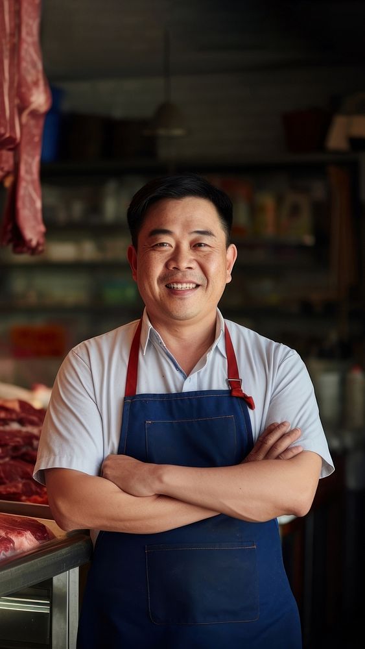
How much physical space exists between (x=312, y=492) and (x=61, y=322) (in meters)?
5.21

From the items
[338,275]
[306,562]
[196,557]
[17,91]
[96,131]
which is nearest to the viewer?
[196,557]

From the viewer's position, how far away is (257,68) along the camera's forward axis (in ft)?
21.2

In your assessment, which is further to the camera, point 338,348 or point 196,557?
point 338,348

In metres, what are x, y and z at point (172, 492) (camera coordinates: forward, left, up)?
(1.70, 0.02, -0.35)

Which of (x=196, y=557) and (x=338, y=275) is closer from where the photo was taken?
(x=196, y=557)

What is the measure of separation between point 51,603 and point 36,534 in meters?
0.17

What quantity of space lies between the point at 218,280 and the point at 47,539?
732mm

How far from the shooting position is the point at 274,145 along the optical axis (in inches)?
255

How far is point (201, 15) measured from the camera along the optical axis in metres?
5.66

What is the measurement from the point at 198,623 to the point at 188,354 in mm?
602

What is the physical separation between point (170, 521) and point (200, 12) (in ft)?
15.2

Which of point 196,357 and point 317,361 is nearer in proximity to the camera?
point 196,357

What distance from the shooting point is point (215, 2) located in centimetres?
541

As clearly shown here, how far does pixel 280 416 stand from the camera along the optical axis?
1.86m

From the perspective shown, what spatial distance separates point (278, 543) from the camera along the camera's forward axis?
1.88 m

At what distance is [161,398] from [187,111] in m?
5.15

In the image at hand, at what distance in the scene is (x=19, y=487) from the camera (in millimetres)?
2381

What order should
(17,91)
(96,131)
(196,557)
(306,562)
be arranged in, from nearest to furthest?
1. (196,557)
2. (17,91)
3. (306,562)
4. (96,131)

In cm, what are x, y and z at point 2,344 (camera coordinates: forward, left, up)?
(689, 152, -17)

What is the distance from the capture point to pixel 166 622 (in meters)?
1.76

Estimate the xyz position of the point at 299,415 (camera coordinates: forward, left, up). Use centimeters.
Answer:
(186, -27, -21)

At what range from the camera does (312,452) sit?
1.82 m
